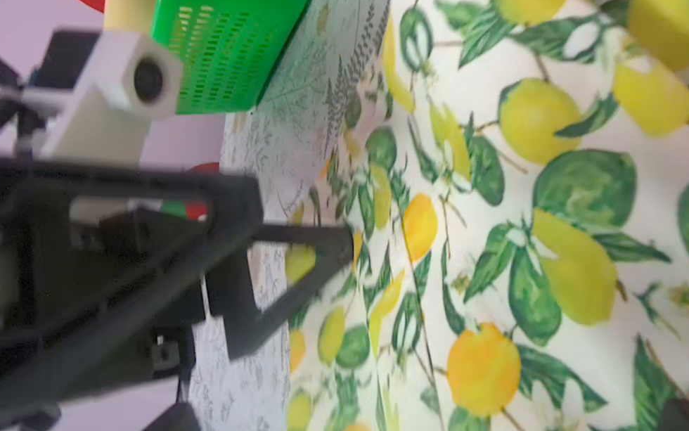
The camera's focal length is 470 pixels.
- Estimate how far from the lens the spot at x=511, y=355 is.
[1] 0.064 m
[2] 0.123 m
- [2] 0.123 m
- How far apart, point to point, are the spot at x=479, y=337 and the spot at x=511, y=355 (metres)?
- 0.013 m
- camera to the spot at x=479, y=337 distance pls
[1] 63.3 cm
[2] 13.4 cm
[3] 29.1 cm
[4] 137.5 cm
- [2] 13.4 cm
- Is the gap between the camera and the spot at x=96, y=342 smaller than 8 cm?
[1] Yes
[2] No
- [2] No
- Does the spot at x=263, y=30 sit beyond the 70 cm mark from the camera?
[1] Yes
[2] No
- [2] No
